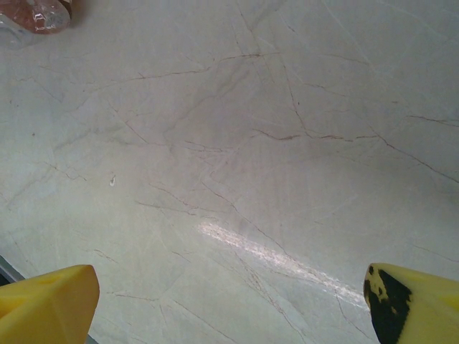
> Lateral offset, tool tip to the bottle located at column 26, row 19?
My estimate is 17.5 cm to the left.
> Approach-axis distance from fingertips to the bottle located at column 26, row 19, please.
The bottle located at column 26, row 19: 20.5 cm.
